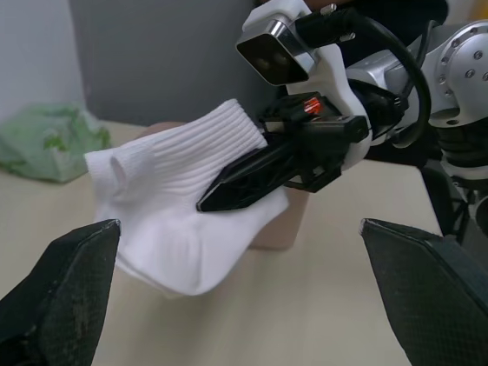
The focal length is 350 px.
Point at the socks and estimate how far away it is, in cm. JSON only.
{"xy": [174, 215], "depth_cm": 19.7}
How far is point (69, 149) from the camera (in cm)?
59.9
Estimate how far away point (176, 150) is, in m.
0.19
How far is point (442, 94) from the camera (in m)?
0.24
